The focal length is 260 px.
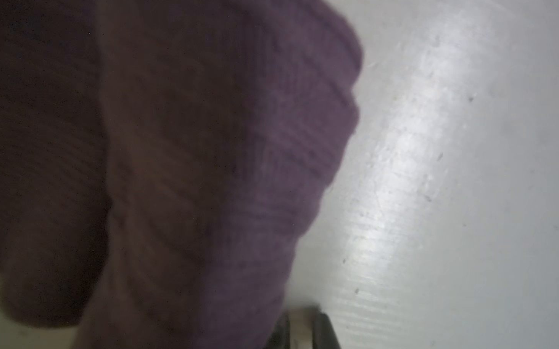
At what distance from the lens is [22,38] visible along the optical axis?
0.07 m

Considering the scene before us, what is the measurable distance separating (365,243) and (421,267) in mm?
24

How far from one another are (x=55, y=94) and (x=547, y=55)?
0.14m

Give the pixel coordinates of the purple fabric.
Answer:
(214, 153)

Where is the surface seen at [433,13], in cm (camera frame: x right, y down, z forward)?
(4.4, -4.3, 7.1)

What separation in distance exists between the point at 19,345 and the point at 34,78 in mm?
89

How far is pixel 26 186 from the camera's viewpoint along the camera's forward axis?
76mm

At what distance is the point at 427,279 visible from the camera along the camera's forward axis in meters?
0.09

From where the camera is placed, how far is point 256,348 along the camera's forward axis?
6.8 cm

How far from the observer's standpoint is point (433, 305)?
0.303 feet

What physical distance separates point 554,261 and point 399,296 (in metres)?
0.06

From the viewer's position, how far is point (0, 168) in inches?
2.99

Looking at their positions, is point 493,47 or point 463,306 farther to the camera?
point 463,306

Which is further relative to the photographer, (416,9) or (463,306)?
(463,306)

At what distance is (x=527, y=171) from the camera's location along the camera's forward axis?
0.261 feet

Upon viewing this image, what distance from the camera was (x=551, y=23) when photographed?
0.229 ft

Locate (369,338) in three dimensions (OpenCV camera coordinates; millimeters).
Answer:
(36, 61, 96)
